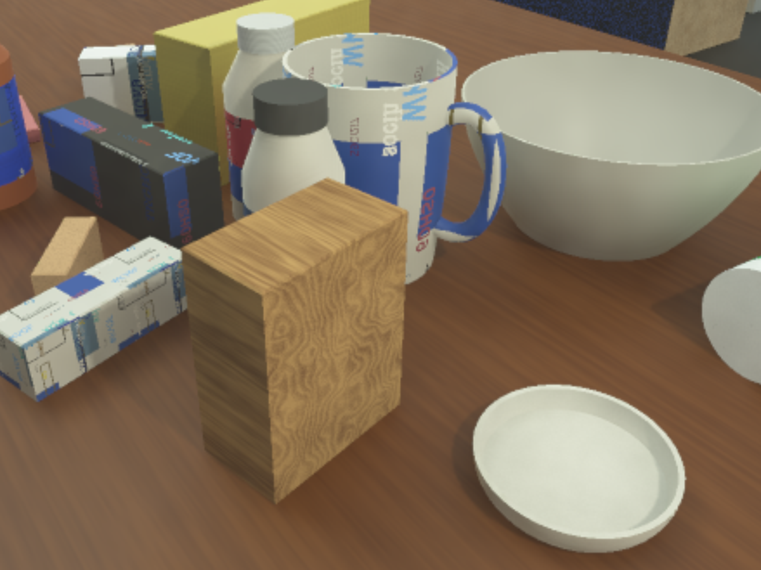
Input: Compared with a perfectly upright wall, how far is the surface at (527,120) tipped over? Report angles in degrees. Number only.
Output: 27
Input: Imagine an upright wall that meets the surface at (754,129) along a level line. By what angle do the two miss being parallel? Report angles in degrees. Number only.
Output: 16
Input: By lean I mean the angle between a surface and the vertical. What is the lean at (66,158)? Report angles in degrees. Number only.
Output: 0
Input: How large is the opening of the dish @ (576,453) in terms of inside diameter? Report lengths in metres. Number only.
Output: 0.07
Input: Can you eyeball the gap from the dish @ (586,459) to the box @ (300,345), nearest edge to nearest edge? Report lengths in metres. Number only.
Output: 0.04
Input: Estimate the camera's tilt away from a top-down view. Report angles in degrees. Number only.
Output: 56
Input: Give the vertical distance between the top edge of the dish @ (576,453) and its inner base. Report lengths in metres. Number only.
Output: 0.01
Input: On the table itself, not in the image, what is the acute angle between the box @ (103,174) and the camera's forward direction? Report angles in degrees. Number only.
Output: 50
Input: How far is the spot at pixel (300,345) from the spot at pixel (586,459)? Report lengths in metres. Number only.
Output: 0.12
